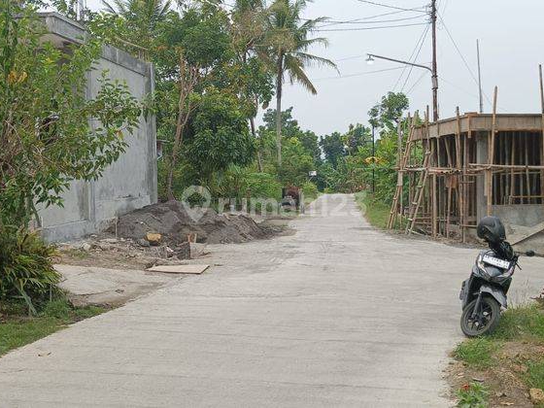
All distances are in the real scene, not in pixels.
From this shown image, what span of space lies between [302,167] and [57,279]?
35.3 meters

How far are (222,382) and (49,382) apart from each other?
1398 millimetres

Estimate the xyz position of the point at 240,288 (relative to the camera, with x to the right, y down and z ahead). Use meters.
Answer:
(-0.51, 1.35, 10.64)

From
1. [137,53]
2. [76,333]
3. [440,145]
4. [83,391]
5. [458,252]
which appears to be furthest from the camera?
[137,53]

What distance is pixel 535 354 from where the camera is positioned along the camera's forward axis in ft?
20.0

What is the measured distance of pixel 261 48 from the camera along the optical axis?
111 feet

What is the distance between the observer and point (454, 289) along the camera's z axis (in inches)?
414

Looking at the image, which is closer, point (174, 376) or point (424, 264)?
point (174, 376)

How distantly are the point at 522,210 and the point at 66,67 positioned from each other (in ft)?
41.1

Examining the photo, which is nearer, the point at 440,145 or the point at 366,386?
the point at 366,386

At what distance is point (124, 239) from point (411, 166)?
10.7 meters

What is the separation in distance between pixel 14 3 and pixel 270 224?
17.6m

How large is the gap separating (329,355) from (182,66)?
17.7 meters

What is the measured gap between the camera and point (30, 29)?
320 inches

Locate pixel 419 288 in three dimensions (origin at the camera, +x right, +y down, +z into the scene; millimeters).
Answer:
(2398, 1369, 10759)

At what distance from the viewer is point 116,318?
803cm

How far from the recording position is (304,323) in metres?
7.79

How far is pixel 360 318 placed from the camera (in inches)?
321

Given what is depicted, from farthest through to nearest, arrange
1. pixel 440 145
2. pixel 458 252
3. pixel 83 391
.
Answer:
pixel 440 145 > pixel 458 252 > pixel 83 391

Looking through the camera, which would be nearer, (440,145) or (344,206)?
(440,145)

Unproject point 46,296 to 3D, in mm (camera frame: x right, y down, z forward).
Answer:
(-2924, 1201, 8563)

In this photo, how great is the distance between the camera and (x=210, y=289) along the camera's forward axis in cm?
1052

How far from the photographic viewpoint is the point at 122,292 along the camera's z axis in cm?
1016
